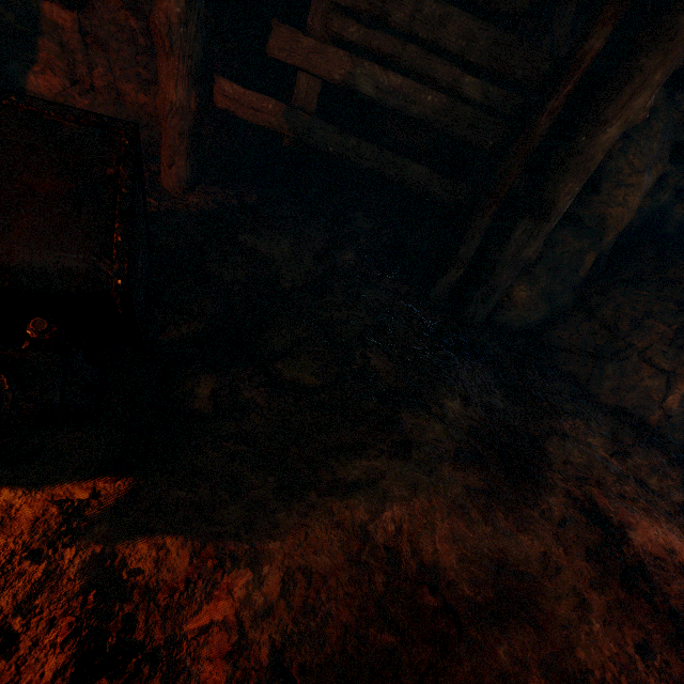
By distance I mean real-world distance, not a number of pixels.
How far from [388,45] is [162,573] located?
12.3 ft

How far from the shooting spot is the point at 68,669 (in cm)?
114

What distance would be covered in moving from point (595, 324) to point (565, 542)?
2.62 meters

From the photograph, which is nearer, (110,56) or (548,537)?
(548,537)

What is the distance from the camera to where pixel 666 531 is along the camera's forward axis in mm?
2463

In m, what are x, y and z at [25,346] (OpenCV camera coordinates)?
(-1.25, 0.02, 1.35)

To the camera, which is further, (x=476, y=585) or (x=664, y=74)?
(x=664, y=74)

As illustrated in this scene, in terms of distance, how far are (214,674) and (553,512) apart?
7.14 ft

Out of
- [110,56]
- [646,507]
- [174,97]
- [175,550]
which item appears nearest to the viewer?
[175,550]

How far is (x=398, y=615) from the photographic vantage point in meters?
1.56

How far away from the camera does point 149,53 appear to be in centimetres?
361

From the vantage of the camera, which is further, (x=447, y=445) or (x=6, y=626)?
(x=447, y=445)

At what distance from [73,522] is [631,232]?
6.17 m

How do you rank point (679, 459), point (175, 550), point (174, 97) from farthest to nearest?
point (679, 459) > point (174, 97) > point (175, 550)

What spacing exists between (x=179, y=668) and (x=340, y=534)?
0.77 metres

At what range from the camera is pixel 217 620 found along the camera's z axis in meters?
1.35

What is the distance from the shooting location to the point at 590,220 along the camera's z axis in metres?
3.78

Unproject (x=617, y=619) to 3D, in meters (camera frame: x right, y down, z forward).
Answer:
(1.52, 1.53, 1.88)

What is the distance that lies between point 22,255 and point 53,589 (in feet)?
3.99

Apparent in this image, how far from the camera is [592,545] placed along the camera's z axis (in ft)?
7.33

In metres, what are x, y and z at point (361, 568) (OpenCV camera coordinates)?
(0.09, 1.07, 1.62)

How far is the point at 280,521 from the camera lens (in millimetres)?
1645

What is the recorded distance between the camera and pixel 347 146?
10.5 feet
